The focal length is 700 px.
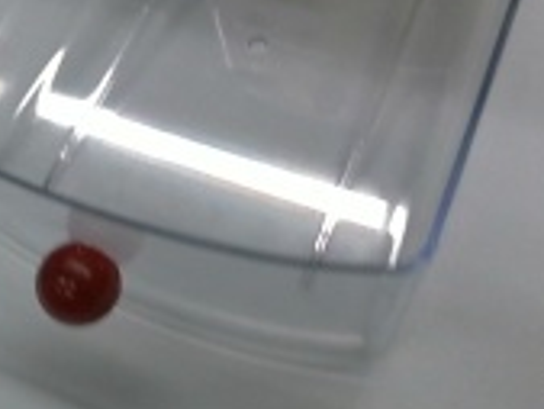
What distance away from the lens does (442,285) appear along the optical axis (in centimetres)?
17.9

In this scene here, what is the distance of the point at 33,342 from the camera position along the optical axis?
169 mm

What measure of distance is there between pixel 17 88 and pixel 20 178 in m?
0.04

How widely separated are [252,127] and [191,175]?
0.02 m

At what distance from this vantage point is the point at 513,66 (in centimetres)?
21.7

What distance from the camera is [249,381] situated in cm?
16.6

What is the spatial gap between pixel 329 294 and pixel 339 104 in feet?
0.20

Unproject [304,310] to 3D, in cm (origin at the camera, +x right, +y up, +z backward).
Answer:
(0.7, -2.6, -17.6)

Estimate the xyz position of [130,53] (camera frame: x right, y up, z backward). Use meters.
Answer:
(-0.046, 0.049, -0.222)

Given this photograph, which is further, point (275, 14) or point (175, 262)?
point (275, 14)

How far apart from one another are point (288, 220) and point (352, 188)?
20mm

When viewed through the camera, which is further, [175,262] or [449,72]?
[449,72]

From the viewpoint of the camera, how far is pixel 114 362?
167 millimetres

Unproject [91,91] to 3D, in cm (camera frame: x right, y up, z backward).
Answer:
(-5.7, 3.5, -21.3)

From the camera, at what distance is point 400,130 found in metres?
0.20

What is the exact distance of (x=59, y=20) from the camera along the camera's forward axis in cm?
23.1

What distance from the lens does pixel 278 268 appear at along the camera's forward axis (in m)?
0.18

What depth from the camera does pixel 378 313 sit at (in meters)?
0.18

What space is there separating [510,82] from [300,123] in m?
0.06

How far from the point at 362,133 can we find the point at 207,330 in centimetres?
7.3

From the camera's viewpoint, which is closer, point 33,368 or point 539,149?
point 33,368
